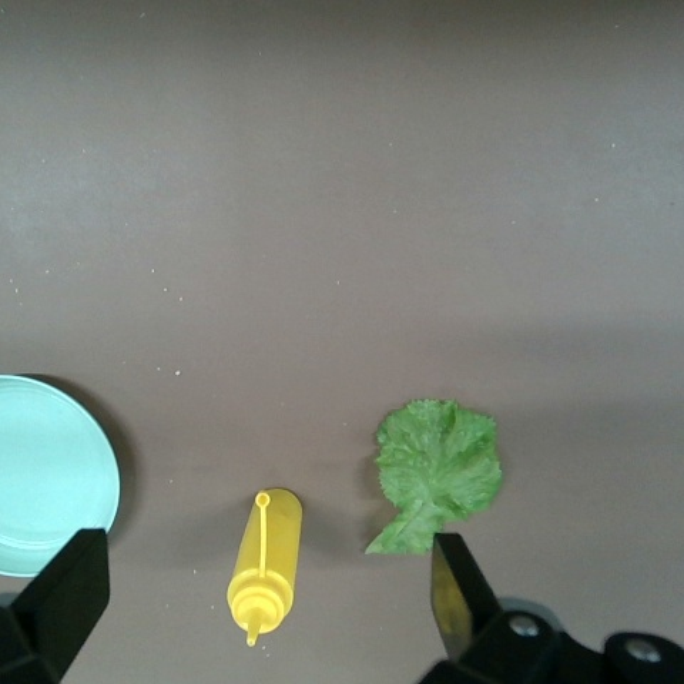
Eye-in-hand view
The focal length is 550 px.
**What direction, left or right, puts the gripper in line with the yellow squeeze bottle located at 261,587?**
It's left for the yellow squeeze bottle located at 261,587.

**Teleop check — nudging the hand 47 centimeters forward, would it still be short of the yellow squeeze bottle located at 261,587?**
no

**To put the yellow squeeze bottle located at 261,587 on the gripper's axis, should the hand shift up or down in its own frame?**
In the gripper's own frame, pointing straight at the yellow squeeze bottle located at 261,587 requires the gripper to move down.

